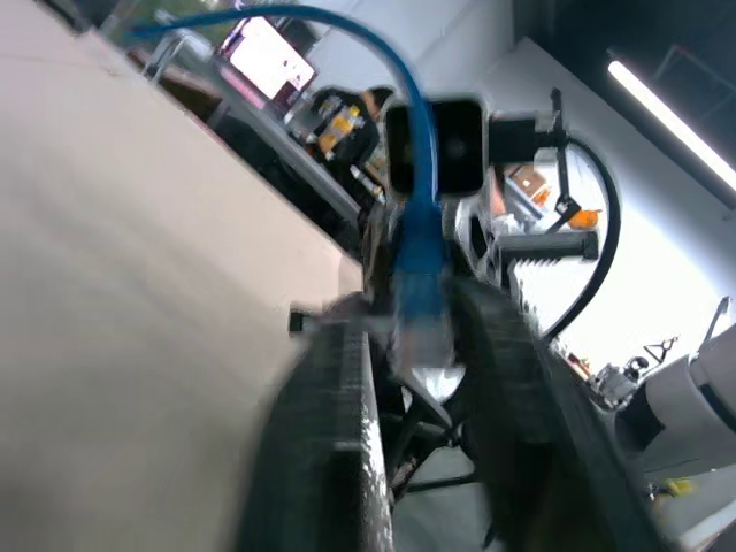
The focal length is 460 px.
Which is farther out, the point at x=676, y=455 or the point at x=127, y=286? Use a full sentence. Out of the point at x=676, y=455 and the point at x=127, y=286, the one further from the camera is the point at x=676, y=455.
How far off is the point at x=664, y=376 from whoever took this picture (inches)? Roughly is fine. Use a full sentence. The point at x=664, y=376 appears at a camera distance of 12 inches.
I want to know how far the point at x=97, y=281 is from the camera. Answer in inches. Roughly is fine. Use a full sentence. From the viewpoint of this photo, the point at x=97, y=281 is 9 inches away.
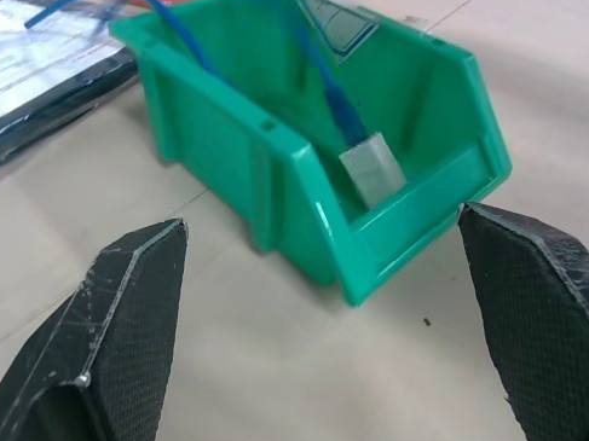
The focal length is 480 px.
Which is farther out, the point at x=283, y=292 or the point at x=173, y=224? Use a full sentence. Out of the point at x=283, y=292 and the point at x=173, y=224, the one further from the camera is the point at x=283, y=292.
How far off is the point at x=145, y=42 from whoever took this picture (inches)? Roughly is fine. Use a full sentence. The point at x=145, y=42 appears at a camera distance of 8 inches.
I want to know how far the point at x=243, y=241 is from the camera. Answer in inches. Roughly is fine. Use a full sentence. From the viewpoint of this photo, the point at x=243, y=241 is 9 inches away.
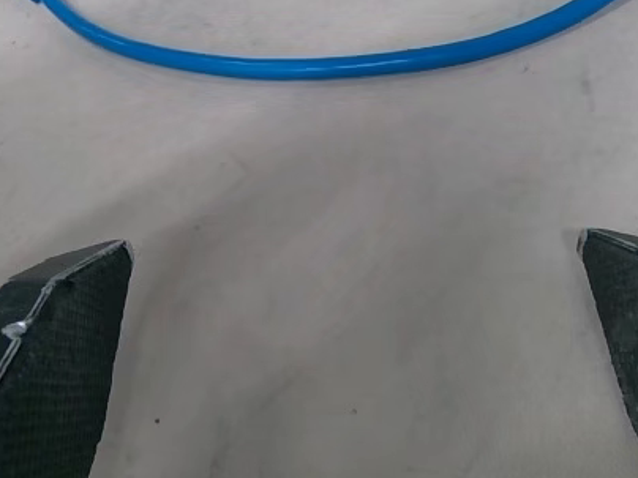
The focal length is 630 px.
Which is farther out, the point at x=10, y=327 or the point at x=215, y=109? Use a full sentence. Out of the point at x=10, y=327 and the point at x=215, y=109, the one further from the camera is the point at x=215, y=109.
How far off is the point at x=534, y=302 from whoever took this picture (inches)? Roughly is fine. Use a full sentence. The point at x=534, y=302 appears at a camera distance of 4 inches.
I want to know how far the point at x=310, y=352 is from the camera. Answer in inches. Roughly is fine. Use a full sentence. From the viewpoint of this photo, the point at x=310, y=352 is 4 inches away.
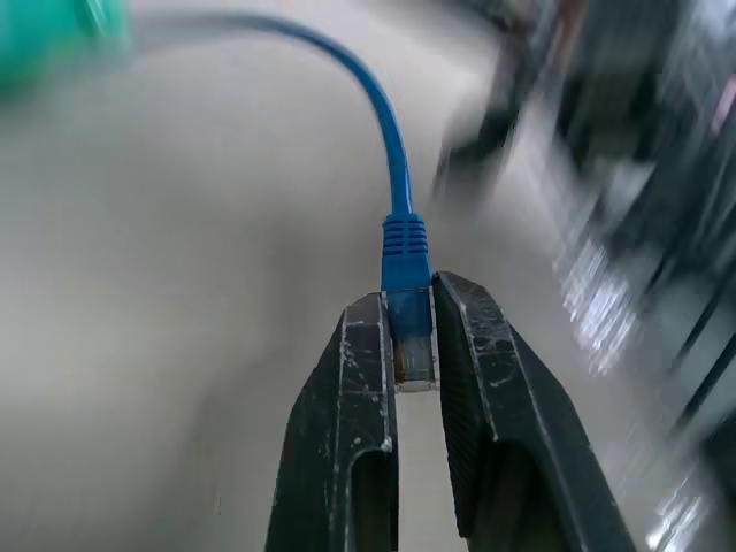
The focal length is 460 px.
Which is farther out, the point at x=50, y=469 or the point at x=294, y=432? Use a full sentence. Out of the point at x=50, y=469 and the point at x=294, y=432, the one further from the camera is the point at x=50, y=469.
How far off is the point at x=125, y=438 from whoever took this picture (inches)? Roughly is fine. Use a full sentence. The point at x=125, y=438 appears at a camera distance of 4 inches.
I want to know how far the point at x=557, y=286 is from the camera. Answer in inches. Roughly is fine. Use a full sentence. From the viewpoint of this photo, the point at x=557, y=286 is 9 inches away.
